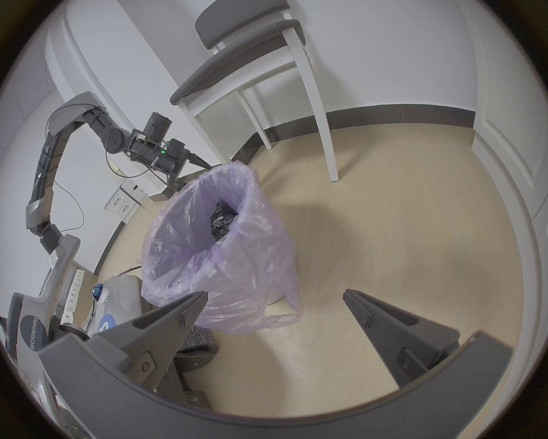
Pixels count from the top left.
### Distance of the spot at (308, 329) relative to the spot at (271, 232)?
(A) 23.5cm
(B) 112.4cm
(C) 39.6cm
(D) 66.7cm
(A) 23.5cm

### Distance of the spot at (349, 204) relative to the spot at (176, 258)?
(A) 41.6cm
(B) 22.4cm
(A) 41.6cm

### Distance of the spot at (404, 199) relative to the spot at (388, 166)?
(A) 14.4cm
(B) 8.4cm
(C) 42.4cm
(D) 24.7cm
(A) 14.4cm

### Would the spot at (308, 329) be farther from the viewpoint than the spot at (349, 204)?
(A) Yes
(B) No
(B) No

### distance from camera to the spot at (176, 258)?
(A) 22.4cm
(B) 14.7cm
(A) 22.4cm

### How far from the camera would you say the spot at (388, 166) is?
(A) 56.3cm
(B) 38.1cm
(C) 83.4cm
(D) 25.8cm
(B) 38.1cm

